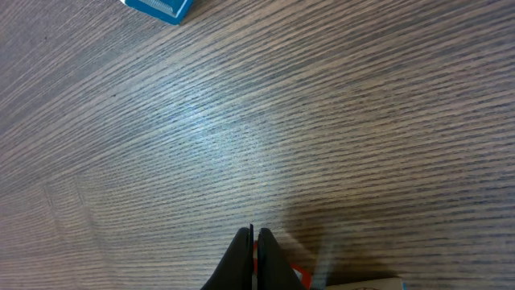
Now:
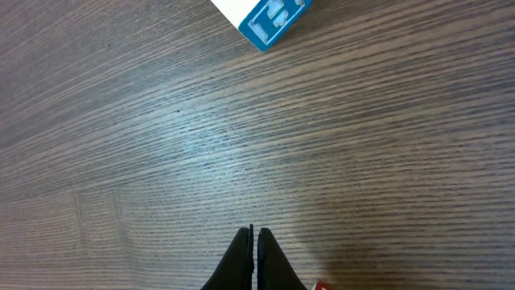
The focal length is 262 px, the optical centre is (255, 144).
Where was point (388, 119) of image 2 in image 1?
[295, 77]
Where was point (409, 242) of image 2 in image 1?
[328, 198]
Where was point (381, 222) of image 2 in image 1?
[301, 181]
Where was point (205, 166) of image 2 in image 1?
[145, 145]
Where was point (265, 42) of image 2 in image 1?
[174, 15]
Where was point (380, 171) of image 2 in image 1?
[294, 130]
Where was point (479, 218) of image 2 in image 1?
[387, 167]
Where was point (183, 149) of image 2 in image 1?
[124, 131]
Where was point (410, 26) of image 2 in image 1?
out of view
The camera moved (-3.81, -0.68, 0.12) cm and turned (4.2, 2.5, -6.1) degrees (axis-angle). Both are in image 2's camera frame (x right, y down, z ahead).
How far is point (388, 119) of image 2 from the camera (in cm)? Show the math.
In image 1: (295, 77)
Lens distortion: small
Corrected for the turn = (295, 77) rotated by (-4.2, -2.5, 6.1) degrees = (289, 101)
Parallax in x = 289 − 388 = -99 px
Pixels from centre = 289 − 255 = 34 px
Depth = (focal length × move right − pixels from centre × move ahead) / parallax = (262 × (-3.81) − 34 × 0.12) / (-99) = (-998.22 − 4.08) / (-99) = -1002.3 / (-99) = 10.1 cm
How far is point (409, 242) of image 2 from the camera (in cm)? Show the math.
In image 1: (328, 198)
Lens distortion: small
Corrected for the turn = (328, 198) rotated by (-4.2, -2.5, 6.1) degrees = (310, 225)
Parallax in x = 310 − 409 = -99 px
Pixels from centre = 310 − 255 = 55 px
Depth = (focal length × move right − pixels from centre × move ahead) / parallax = (262 × (-3.81) − 55 × 0.12) / (-99) = (-998.22 − 6.6) / (-99) = -1004.82 / (-99) = 10.1 cm
